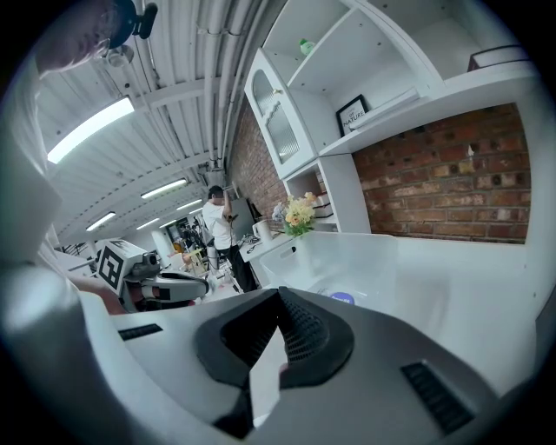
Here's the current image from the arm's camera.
Operator: Say which is more distant from the camera: the surface at (292, 102) or the surface at (263, 168).
Robot: surface at (263, 168)
Operator: What distance separates the surface at (366, 126) from the surface at (157, 204), in cm?
Robot: 515.0
Operator: What is the Euclidean distance between the surface at (292, 102) and the surface at (263, 168), in cm?
Robot: 120.2
Operator: In terms of depth, which comes first from the camera: the surface at (233, 152) or the surface at (157, 204)?
Robot: surface at (233, 152)
Operator: Along the viewing direction, how far away is the surface at (351, 126), in cm?
Robot: 27.4
Operator: Need depth of the surface at (387, 139) from the camera. Answer in cm.
Robot: 40.8
